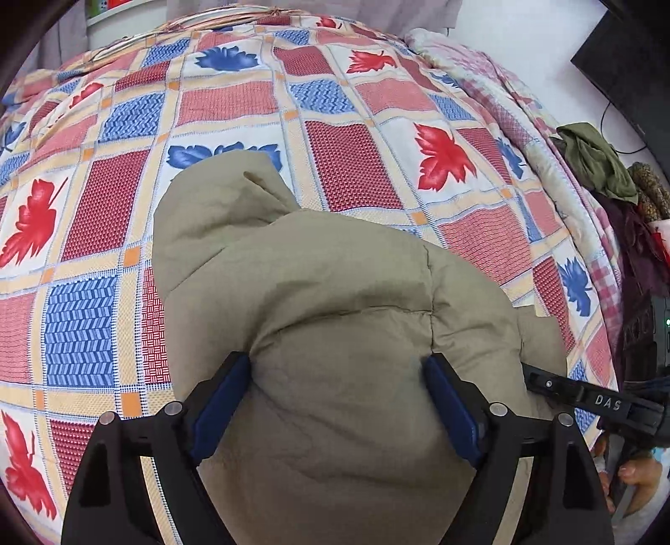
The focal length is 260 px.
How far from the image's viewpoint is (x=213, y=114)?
0.26 meters

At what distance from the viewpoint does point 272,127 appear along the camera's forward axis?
27.1 cm

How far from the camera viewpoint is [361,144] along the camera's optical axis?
0.30 meters

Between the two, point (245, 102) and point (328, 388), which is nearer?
point (328, 388)

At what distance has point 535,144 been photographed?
0.40m

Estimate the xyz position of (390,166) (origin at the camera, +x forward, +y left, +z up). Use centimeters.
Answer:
(29.7, -6.6, 15.1)

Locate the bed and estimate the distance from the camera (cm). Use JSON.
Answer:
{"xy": [234, 105], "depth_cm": 27.3}

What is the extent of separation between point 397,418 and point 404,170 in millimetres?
290

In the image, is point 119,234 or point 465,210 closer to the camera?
point 119,234

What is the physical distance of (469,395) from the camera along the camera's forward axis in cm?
8.1

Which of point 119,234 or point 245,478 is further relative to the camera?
point 119,234

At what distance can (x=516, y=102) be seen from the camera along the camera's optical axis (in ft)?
1.48

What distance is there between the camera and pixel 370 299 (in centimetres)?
12.2

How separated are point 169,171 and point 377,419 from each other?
11.54 inches

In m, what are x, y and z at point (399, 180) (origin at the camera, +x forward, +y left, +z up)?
(0.292, -0.076, 0.129)

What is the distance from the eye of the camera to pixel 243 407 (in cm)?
11.3

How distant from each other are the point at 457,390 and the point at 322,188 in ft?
0.74

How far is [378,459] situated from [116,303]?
0.22 meters
